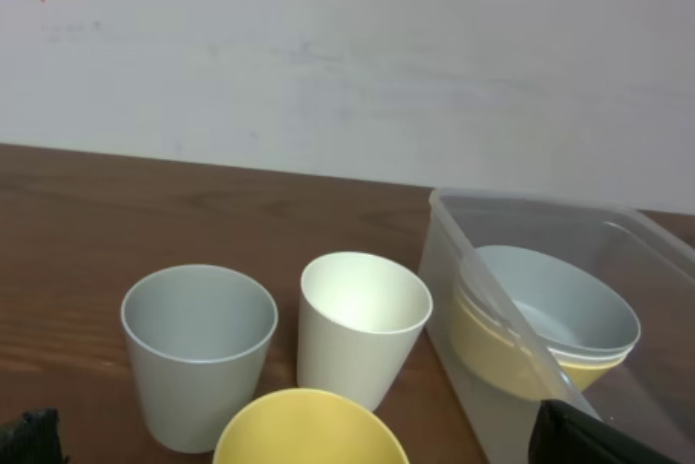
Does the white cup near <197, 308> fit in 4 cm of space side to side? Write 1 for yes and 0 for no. 0
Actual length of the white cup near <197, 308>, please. ~9.9 cm
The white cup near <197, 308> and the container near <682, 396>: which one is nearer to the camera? The white cup
